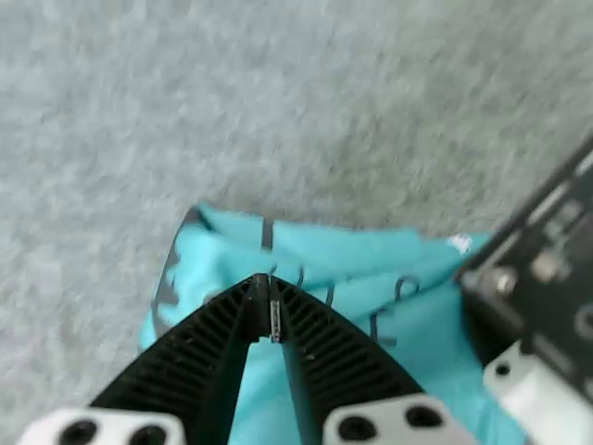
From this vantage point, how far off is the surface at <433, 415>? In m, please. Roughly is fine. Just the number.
0.08

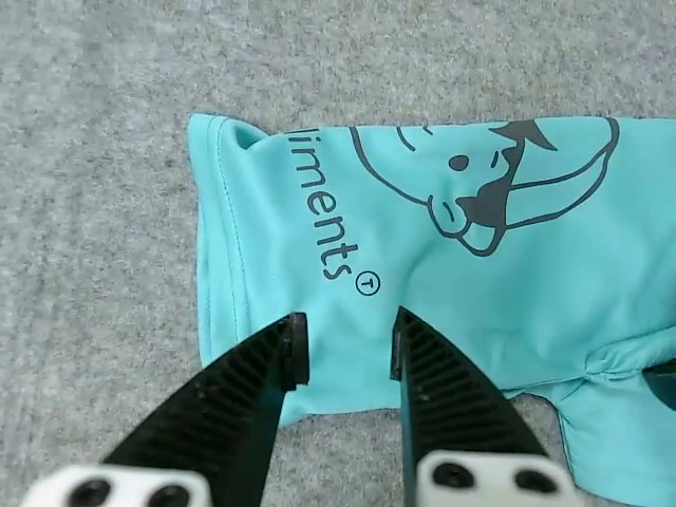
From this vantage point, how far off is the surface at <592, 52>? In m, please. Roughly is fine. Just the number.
0.27

